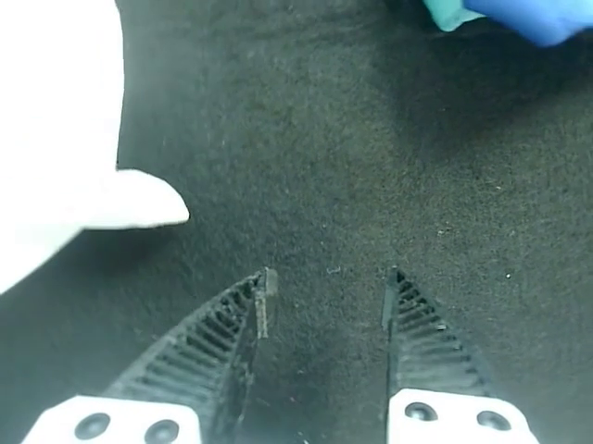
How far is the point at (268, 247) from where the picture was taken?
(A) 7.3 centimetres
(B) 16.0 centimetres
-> B
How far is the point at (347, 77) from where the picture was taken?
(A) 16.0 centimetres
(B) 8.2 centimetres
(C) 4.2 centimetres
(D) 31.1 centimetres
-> A
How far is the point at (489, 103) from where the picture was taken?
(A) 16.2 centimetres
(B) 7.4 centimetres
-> A
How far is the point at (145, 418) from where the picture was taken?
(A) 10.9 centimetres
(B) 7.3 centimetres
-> B
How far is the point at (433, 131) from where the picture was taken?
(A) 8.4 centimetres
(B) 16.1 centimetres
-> B
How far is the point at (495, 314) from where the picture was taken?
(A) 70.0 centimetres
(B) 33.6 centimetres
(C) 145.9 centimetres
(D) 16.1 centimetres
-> D
